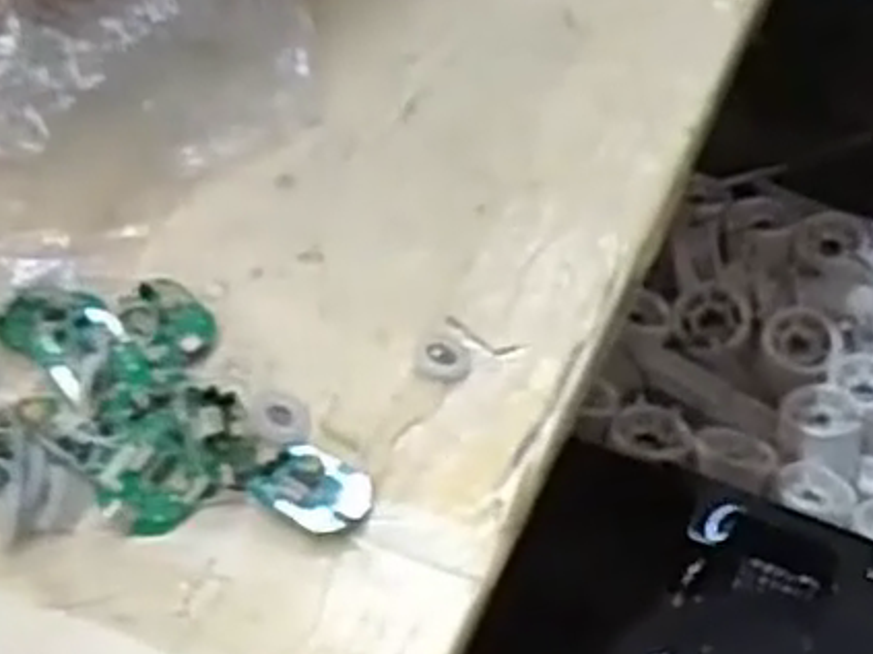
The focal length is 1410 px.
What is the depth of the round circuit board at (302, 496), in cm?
44.5
